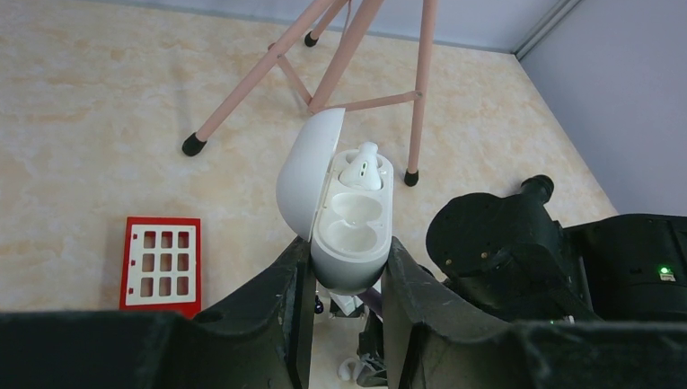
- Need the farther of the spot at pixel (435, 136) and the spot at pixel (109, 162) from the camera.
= spot at pixel (435, 136)
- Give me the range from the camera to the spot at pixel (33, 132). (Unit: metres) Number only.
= 0.386
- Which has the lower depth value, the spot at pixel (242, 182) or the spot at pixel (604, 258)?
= spot at pixel (604, 258)
